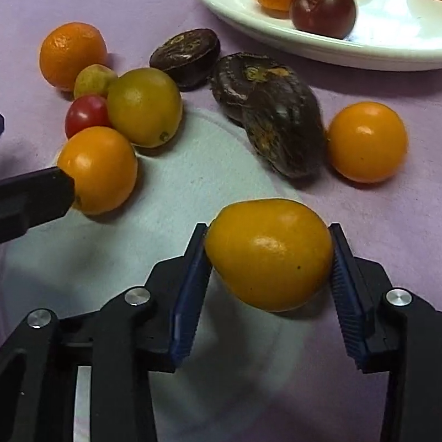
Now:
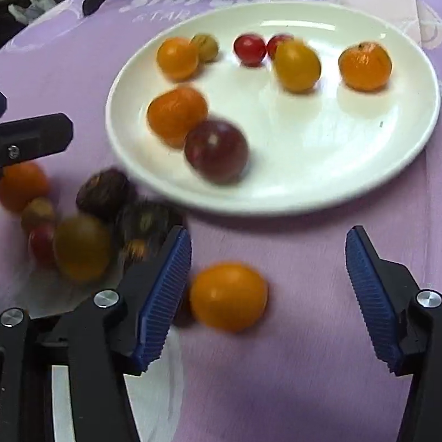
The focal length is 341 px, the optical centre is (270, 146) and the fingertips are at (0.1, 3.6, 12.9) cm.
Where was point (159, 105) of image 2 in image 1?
out of view
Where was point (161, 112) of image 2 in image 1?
out of view
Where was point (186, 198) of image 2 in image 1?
[303, 46]
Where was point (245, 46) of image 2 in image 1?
out of view
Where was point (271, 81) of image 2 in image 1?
out of view
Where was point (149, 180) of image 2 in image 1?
[263, 25]
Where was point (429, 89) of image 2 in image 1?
out of view
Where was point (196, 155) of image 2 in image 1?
[309, 11]
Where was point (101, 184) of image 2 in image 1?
[188, 40]
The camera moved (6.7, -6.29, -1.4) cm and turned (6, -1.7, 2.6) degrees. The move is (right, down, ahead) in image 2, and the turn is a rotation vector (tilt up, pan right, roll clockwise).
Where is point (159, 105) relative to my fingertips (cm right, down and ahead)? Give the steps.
Same point in image 1: out of view, so can't triangulate
Estimated depth ≈ 22.4 cm
Right of the camera ≈ -7.6 cm
Down from the camera ≈ -2.8 cm
From the fingertips = (right, down, depth) - fingertips = (-7.6, -2.8, 22.4) - (0.1, 3.6, 12.9) = (-7.7, -6.4, 9.5) cm
If I closed now, would that point be between the fingertips? no
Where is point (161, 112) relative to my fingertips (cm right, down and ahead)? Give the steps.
Same point in image 1: out of view, so can't triangulate
Estimated depth ≈ 22.2 cm
Right of the camera ≈ -7.4 cm
Down from the camera ≈ -2.3 cm
From the fingertips = (right, down, depth) - fingertips = (-7.4, -2.3, 22.2) - (0.1, 3.6, 12.9) = (-7.5, -5.9, 9.3) cm
If I closed now, would that point be between the fingertips? no
